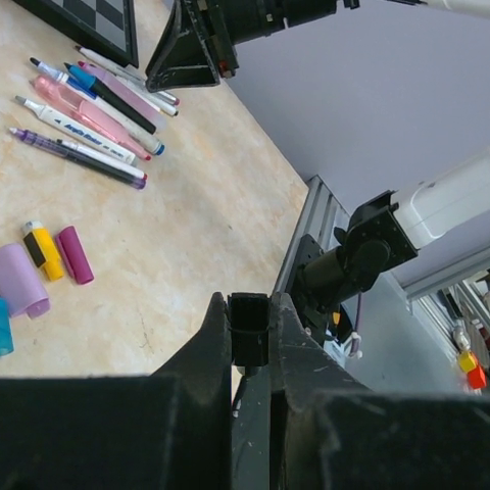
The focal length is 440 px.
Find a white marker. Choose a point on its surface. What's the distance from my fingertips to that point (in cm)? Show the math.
Where the fingertips would meet: at (255, 302), depth ≈ 14.9 cm
White marker: at (48, 114), depth ≈ 35.3 cm
Forward = object depth - fingertip depth = 35.3 - 14.9 = 20.4 cm
Right of the fingertips ≈ -16.6 cm
Down from the fingertips ≈ -12.4 cm
Straight-line distance = √(forward² + right² + down²) = √(20.4² + (-16.6)² + (-12.4)²) = 29.1 cm
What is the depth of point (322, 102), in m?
0.737
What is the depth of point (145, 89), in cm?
48.7
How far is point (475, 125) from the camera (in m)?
0.699
